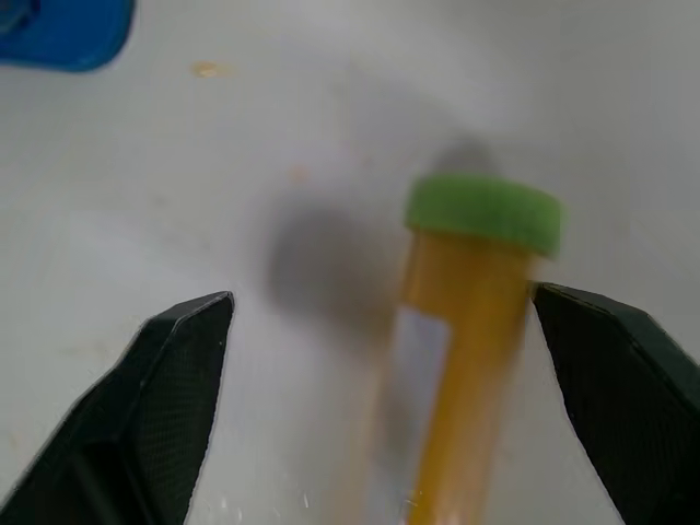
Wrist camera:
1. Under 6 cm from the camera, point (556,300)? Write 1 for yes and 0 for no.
0
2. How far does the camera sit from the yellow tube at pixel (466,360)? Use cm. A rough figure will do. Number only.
9
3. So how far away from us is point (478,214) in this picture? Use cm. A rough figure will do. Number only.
9
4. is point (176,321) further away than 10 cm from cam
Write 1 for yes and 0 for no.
0
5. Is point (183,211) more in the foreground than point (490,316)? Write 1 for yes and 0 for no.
0
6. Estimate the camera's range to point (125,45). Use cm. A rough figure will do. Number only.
13
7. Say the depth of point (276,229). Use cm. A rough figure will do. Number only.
13
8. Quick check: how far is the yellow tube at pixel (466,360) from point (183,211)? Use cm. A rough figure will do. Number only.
9
